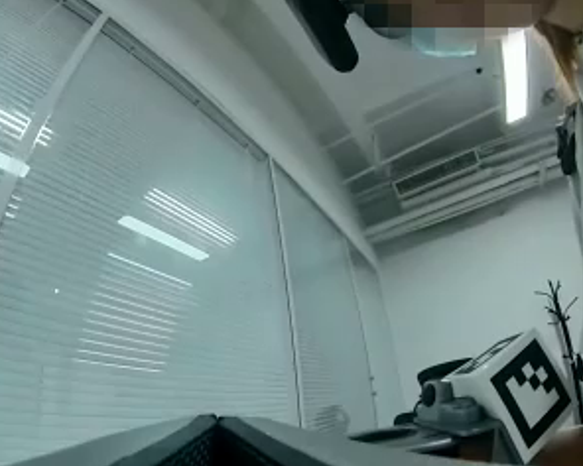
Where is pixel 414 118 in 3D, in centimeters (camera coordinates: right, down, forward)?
(127.8, -116.9, 302.6)

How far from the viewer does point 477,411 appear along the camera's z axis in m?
0.18

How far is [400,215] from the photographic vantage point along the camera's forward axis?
3479 millimetres

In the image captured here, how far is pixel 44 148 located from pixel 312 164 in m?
2.21

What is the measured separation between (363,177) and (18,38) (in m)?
3.45

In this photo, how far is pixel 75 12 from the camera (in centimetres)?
81.0

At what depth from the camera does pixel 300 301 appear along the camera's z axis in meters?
1.40

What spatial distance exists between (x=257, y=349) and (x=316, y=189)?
159.8 centimetres

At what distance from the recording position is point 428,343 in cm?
303.3

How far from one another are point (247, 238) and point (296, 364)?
0.55m

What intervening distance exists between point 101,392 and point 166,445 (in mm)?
583

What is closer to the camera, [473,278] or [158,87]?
[158,87]

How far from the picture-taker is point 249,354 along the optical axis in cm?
92.5

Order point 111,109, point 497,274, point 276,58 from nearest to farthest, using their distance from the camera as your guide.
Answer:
point 111,109 < point 276,58 < point 497,274

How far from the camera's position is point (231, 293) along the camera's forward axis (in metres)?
0.97

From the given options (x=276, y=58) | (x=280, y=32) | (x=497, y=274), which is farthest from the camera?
(x=497, y=274)

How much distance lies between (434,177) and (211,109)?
8.461 feet

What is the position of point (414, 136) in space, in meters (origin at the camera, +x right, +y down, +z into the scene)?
(1.342, -1.043, 3.216)

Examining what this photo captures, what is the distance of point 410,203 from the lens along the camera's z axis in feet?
10.89

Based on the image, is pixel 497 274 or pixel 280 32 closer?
pixel 280 32

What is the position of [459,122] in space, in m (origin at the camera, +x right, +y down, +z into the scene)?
(1.823, -1.187, 3.087)

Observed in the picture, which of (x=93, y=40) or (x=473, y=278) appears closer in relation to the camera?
(x=93, y=40)

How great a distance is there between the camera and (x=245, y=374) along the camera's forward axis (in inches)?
34.29
